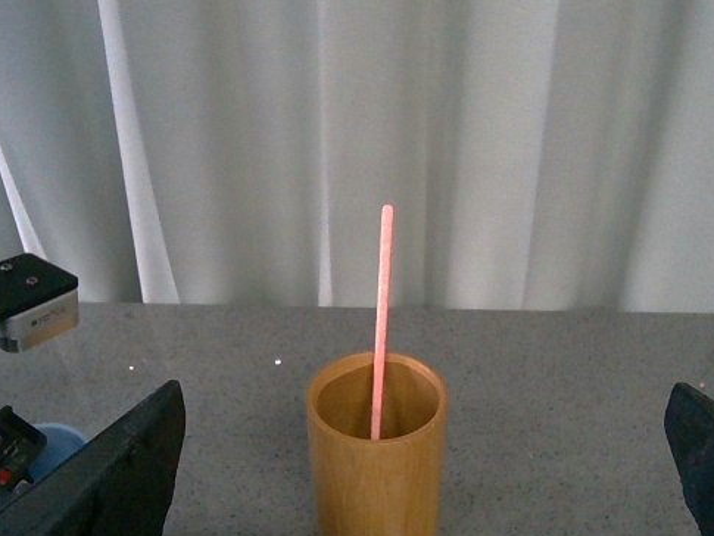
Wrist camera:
Operator: What's the spatial distance between point [666, 246] and point [407, 401]? I need it in millimetres. Number only.
Robot: 386
Operator: is there a chopstick here
Robot: yes
Operator: Check if the holder at [377, 488] is closer to camera than point [262, 277].
Robot: yes
